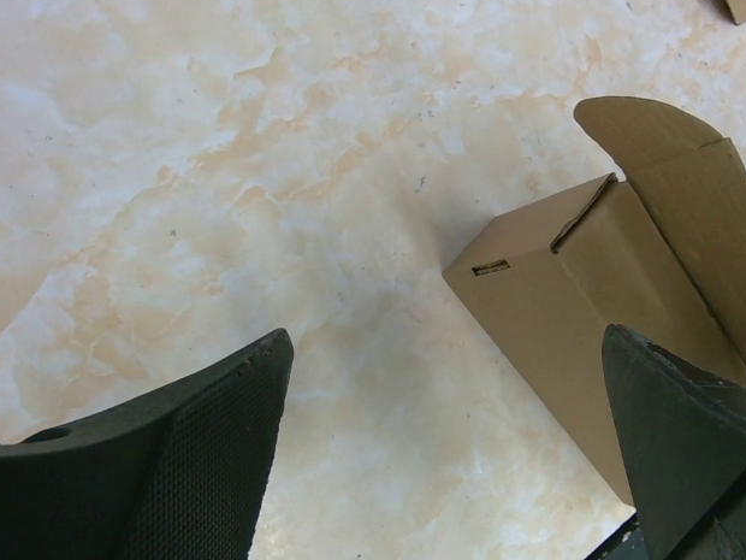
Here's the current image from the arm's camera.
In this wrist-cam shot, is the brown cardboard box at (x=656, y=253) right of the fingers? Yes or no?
Yes
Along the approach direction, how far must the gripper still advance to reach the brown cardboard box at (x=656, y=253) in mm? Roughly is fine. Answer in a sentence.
The brown cardboard box at (x=656, y=253) is 61mm ahead.
